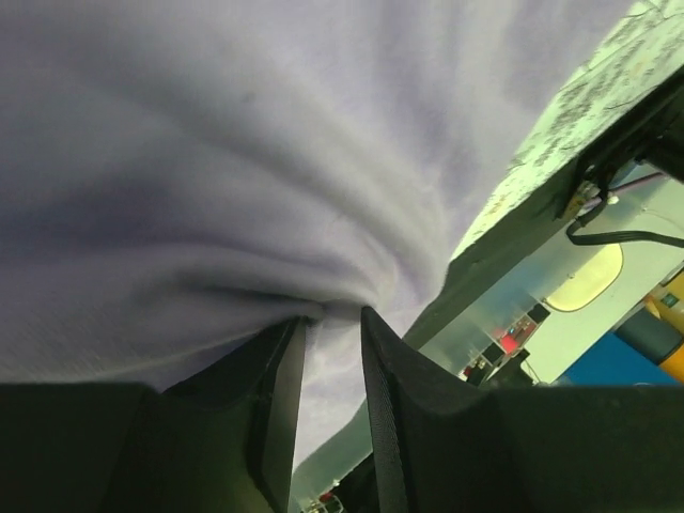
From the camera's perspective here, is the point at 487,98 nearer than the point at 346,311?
Yes

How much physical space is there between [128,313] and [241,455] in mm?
61

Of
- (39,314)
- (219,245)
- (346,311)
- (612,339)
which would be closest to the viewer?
(39,314)

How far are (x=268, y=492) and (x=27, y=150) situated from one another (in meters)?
0.068

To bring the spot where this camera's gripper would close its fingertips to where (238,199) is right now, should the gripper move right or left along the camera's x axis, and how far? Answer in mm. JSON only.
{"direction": "left", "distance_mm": 21}

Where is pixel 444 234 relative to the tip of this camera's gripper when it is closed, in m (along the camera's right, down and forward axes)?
(0.052, -0.030, 0.045)

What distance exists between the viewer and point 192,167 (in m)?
0.088

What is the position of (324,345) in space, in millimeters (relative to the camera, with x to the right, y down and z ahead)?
(-4, 34, 168)

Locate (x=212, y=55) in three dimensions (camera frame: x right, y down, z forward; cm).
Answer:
(-2.1, -3.5, 7.2)

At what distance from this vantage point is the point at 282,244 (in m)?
0.119

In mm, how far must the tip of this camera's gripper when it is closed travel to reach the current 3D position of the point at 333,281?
13

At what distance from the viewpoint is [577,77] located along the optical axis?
178 mm

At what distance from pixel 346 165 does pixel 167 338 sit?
6.7 cm

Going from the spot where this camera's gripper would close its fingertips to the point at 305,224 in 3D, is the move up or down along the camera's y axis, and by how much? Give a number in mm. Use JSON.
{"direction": "up", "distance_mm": 28}

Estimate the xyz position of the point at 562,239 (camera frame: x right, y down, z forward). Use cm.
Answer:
(23.5, -2.1, 42.7)

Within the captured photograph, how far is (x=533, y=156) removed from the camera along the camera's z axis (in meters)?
0.210

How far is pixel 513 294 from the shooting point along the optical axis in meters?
0.468

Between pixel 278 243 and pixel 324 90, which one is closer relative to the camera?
pixel 324 90

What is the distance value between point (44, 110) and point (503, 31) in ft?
0.380

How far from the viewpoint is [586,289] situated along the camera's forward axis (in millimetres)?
1157

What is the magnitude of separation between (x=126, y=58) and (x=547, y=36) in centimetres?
12.5

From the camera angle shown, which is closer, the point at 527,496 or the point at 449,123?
the point at 527,496

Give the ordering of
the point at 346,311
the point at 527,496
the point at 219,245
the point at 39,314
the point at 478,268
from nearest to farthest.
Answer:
1. the point at 527,496
2. the point at 39,314
3. the point at 219,245
4. the point at 346,311
5. the point at 478,268

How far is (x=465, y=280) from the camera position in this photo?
29.1 cm

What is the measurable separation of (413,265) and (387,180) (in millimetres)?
56

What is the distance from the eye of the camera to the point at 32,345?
3.44 inches

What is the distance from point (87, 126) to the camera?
2.75 inches
